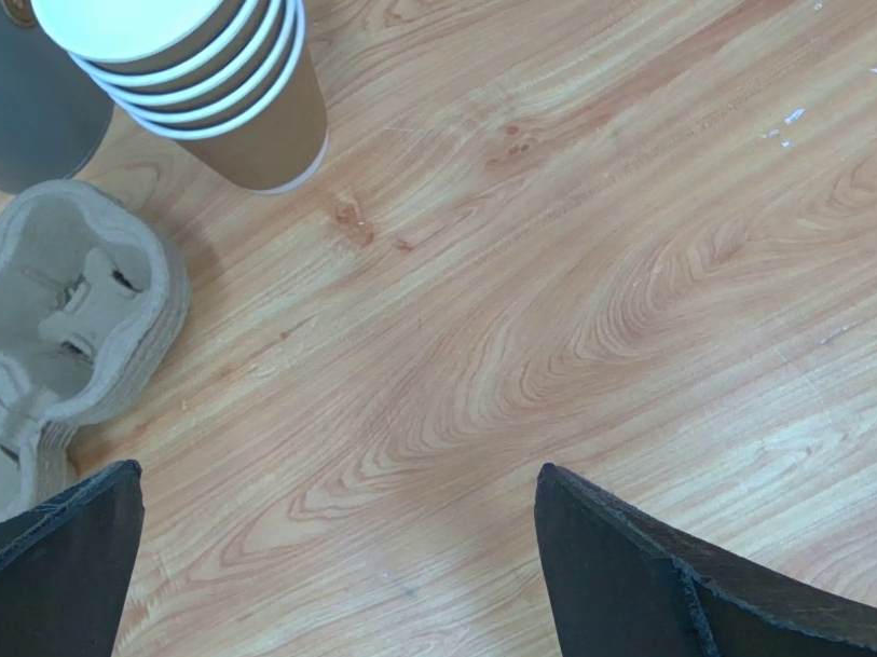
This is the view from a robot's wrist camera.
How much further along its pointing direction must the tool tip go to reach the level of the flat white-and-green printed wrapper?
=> I can't spot any flat white-and-green printed wrapper.
